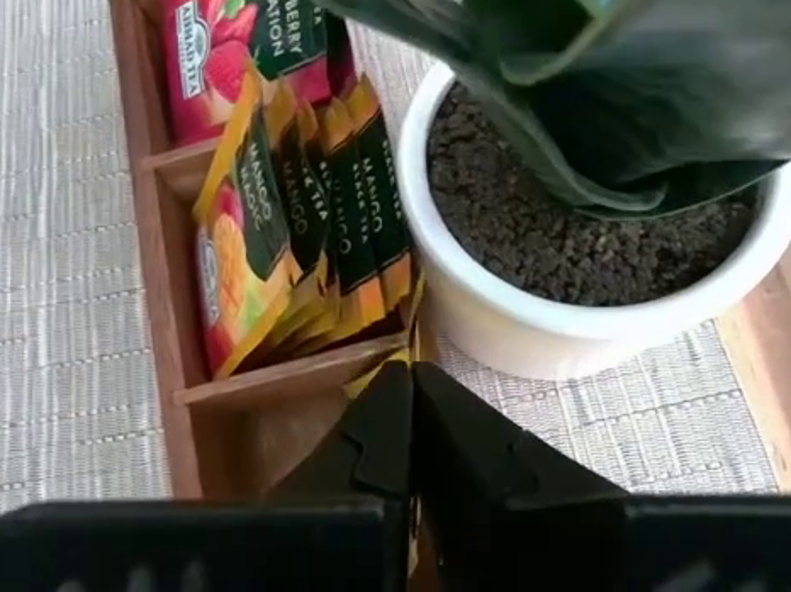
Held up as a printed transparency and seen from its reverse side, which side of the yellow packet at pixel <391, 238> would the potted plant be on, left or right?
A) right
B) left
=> B)
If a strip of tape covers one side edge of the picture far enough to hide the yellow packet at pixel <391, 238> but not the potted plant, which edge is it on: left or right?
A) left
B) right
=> A)
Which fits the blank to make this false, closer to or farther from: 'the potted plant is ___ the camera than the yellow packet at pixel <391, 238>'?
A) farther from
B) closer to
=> A)
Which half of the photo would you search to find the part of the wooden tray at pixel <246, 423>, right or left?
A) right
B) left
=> B)
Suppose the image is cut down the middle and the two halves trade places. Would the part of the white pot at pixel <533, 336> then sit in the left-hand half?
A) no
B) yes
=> B)
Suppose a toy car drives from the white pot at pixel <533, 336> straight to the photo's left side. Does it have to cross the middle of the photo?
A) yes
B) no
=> A)
